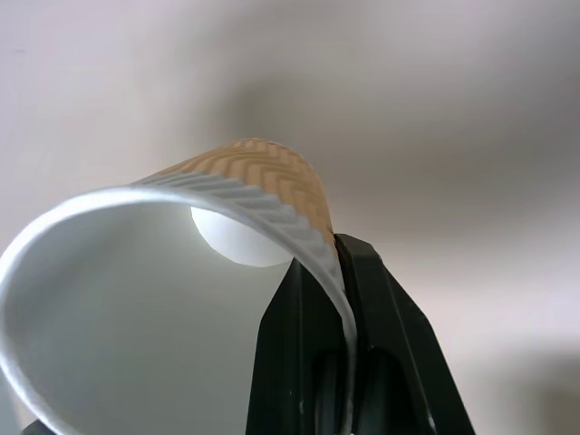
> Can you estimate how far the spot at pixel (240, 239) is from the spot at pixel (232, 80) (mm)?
~115 millimeters.
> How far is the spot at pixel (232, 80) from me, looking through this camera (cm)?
~21.4 centimeters.
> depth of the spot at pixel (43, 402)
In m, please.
~0.067 meters.
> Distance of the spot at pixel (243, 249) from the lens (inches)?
~5.8 inches.
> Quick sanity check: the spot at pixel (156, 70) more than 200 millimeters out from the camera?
Yes.
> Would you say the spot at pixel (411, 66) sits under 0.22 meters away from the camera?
Yes.
